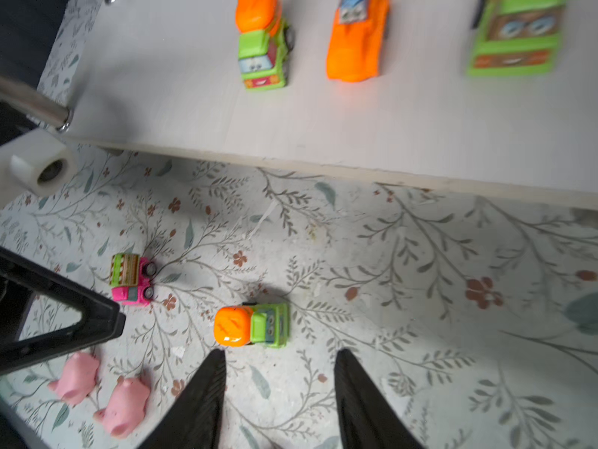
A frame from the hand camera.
Query: Is there an orange dome in view? Yes or no?
Result: Yes.
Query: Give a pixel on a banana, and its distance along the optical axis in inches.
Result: I don't see the banana anywhere in the frame.
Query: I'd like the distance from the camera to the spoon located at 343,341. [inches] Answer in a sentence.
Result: I'd need a view that shows the spoon, and this one doesn't.
